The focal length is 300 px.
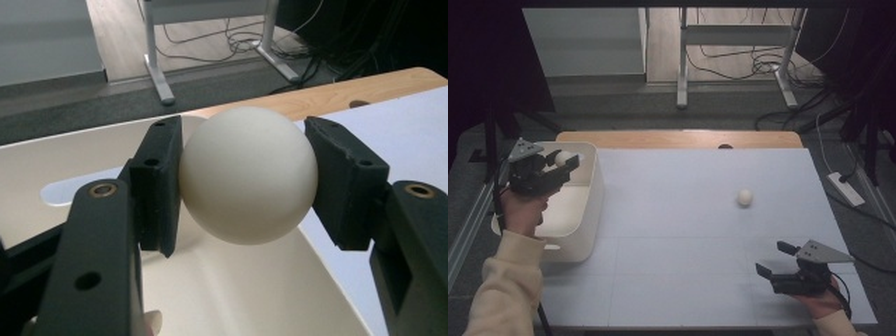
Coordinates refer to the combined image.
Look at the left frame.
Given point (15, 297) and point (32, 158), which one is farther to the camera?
point (32, 158)

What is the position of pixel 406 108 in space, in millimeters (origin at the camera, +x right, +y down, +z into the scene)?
(307, -100, 508)

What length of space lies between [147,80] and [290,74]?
35.02 inches

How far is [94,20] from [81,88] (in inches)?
40.34

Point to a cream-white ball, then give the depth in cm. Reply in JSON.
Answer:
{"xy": [248, 184], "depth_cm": 9.3}

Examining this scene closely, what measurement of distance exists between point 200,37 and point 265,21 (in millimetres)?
546

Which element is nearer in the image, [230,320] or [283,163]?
[283,163]

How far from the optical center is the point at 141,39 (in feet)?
7.233

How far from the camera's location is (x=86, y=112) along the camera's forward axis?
1564 mm

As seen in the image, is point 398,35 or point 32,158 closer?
point 32,158

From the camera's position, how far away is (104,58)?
6.481 ft

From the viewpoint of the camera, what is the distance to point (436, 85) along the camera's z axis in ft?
2.014

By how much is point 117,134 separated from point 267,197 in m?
0.147

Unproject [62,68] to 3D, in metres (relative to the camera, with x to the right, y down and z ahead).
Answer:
(-0.919, -0.569, 1.716)

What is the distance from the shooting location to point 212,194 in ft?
0.312

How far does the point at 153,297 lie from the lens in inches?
10.65

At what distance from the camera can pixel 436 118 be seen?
0.494 m

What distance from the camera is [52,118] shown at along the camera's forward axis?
151.5 cm
